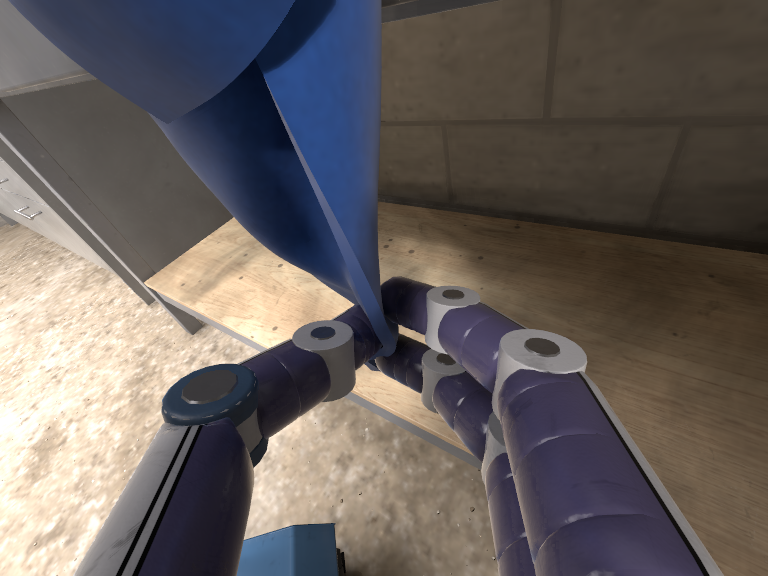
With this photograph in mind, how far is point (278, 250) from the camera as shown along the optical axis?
122 millimetres

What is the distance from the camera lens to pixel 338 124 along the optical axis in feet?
0.22

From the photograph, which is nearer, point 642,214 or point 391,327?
point 391,327

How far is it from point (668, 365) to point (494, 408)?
57.1 centimetres

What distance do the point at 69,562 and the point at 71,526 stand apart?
80mm

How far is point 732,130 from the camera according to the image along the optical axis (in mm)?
555

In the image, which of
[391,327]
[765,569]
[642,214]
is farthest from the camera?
[642,214]

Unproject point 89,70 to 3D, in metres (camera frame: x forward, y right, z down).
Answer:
(0.067, -0.057, -0.042)

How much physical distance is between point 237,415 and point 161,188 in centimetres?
148.8

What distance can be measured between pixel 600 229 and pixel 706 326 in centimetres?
31.6

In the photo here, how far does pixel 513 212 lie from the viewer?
870 mm

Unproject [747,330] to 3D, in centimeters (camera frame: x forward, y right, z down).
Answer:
(50.8, 53.6, 6.3)

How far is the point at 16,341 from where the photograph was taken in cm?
135.9

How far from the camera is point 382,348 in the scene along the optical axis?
0.391ft

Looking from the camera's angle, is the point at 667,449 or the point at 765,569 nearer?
the point at 765,569

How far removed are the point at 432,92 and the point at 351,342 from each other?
2.693 feet

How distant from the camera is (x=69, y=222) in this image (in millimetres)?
1085

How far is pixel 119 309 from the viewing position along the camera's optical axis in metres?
1.36

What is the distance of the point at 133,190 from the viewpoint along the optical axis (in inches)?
47.37

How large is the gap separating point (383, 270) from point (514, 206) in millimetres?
369

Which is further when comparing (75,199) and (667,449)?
(75,199)

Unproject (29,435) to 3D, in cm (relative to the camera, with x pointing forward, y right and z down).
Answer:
(99.3, -102.2, 42.5)

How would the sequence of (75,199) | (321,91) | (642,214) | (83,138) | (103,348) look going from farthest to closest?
1. (103,348)
2. (83,138)
3. (75,199)
4. (642,214)
5. (321,91)
